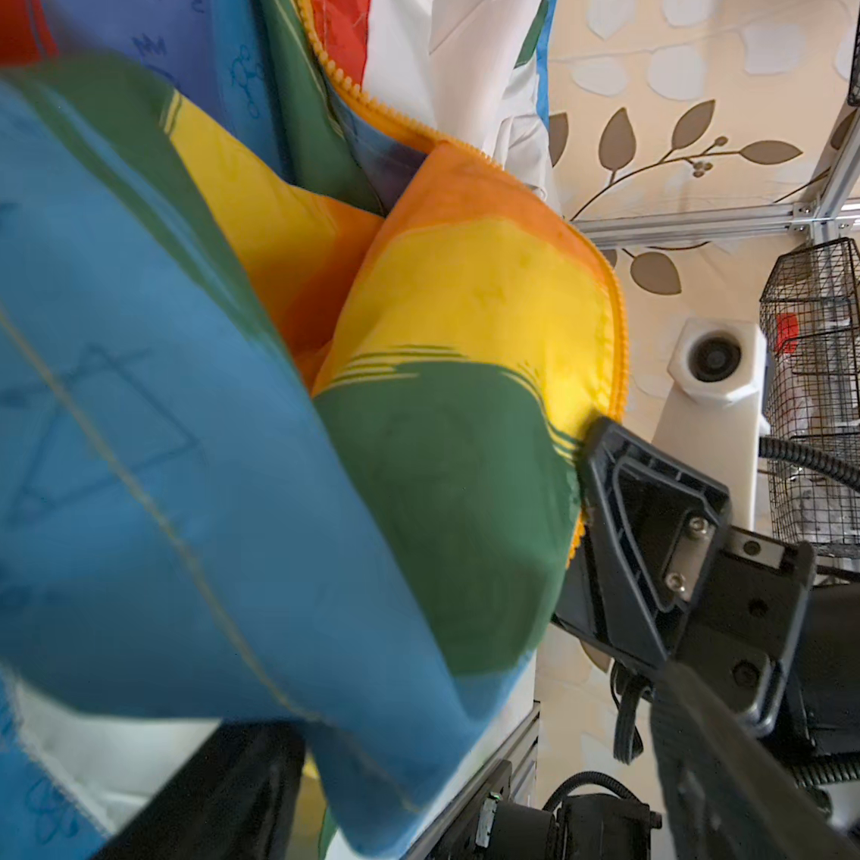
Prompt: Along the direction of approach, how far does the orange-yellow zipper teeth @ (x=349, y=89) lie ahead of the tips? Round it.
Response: roughly 15 centimetres

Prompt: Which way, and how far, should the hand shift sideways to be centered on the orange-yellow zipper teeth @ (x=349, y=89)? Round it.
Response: left by 5 centimetres

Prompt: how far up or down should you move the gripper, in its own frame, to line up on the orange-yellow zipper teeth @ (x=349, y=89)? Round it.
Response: up by 10 centimetres

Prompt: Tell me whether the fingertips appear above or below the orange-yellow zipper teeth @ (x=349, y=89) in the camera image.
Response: below

